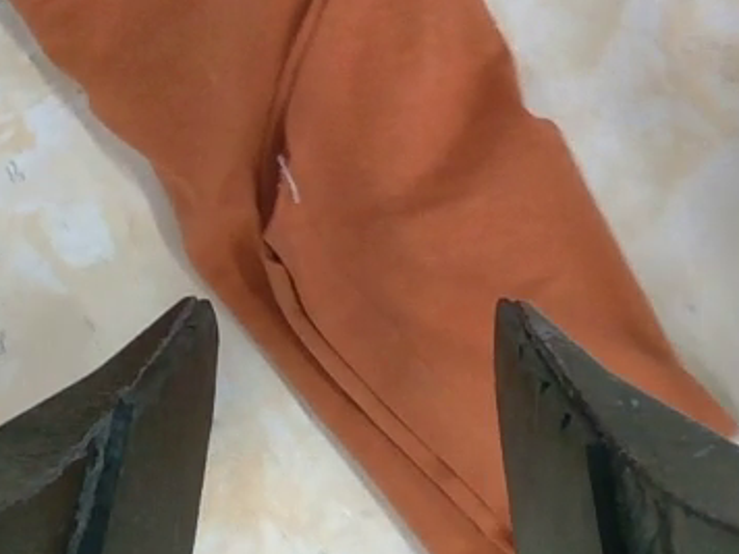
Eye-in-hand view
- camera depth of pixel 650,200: 0.242 m.
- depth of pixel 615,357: 0.227 m.
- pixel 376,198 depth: 0.212 m.
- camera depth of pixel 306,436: 0.217 m.
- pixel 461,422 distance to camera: 0.216 m.
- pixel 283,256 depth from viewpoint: 0.208 m.
